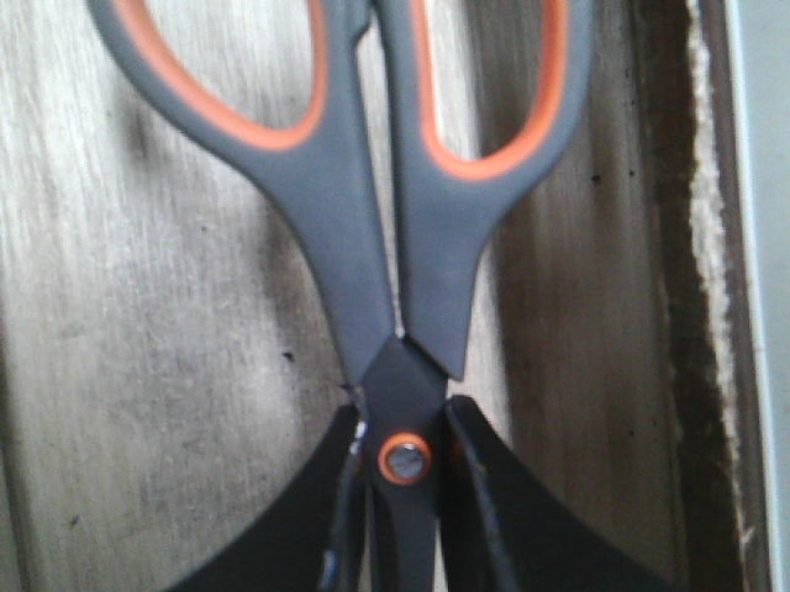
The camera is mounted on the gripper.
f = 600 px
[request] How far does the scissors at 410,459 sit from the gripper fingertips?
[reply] 1.1 centimetres.
